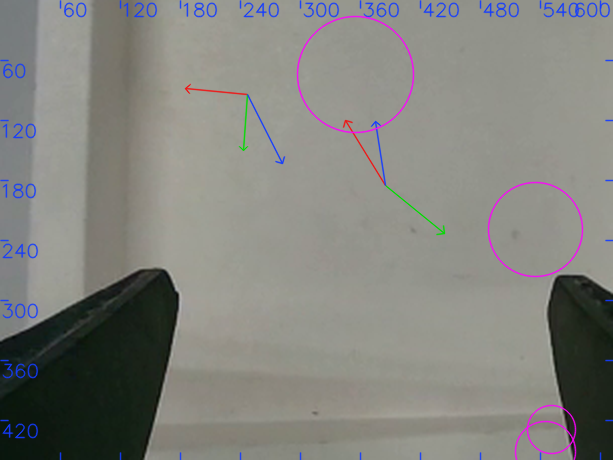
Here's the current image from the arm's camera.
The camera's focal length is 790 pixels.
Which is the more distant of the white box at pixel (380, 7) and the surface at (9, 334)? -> the surface at (9, 334)
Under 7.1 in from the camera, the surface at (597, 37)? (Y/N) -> N
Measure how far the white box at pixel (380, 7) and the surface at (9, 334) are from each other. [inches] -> 13.2 in
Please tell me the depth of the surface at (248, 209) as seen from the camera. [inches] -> 9.4 in
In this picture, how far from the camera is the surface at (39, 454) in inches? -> 3.9 in
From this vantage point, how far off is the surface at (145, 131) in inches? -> 9.5 in
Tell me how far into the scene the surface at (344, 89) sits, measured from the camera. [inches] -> 9.5 in
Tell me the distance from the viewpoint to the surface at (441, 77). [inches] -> 9.5 in
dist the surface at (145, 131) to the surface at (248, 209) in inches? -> 1.5 in
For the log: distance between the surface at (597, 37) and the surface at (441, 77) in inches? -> 2.1 in
